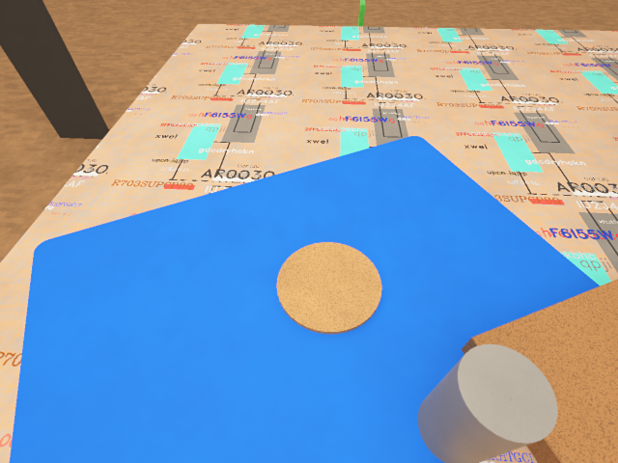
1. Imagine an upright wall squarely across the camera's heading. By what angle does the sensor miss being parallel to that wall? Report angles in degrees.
49
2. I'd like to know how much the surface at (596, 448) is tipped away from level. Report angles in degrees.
0
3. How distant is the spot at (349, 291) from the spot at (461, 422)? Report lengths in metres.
0.133
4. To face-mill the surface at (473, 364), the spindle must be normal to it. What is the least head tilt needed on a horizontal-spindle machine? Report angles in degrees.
90
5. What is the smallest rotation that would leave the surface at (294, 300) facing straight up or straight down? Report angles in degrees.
0
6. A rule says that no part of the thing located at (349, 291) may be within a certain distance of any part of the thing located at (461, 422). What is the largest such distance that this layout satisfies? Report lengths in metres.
0.066
